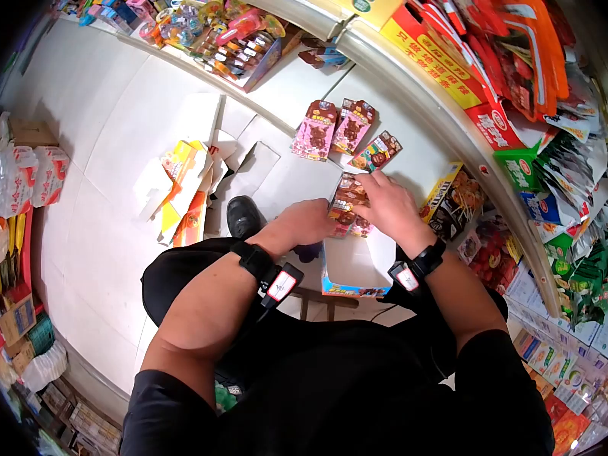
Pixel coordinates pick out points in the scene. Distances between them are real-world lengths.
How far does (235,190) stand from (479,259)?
2.806ft

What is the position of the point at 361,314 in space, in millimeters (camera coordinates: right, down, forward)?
(224, 346, 867)

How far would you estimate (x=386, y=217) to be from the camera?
0.371 metres

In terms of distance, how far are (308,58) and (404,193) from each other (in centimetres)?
40.0

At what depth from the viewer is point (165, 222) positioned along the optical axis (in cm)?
69.9

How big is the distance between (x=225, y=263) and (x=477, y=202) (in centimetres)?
71.7

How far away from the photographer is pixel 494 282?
64.1cm

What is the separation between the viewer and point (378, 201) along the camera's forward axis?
378 mm

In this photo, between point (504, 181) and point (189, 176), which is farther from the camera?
point (189, 176)

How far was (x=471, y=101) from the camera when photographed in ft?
0.596

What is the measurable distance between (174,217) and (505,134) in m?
0.839

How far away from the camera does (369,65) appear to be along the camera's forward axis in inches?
8.55

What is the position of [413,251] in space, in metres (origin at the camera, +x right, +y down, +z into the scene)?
(0.178, 0.038, 0.351)

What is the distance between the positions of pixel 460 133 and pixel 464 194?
0.435 m

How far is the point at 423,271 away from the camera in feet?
1.130

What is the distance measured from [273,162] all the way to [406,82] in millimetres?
581

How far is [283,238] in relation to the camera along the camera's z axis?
322 millimetres

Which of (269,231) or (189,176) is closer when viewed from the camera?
(269,231)

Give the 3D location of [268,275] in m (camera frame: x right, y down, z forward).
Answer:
(-0.049, 0.064, 0.309)

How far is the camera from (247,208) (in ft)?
2.413
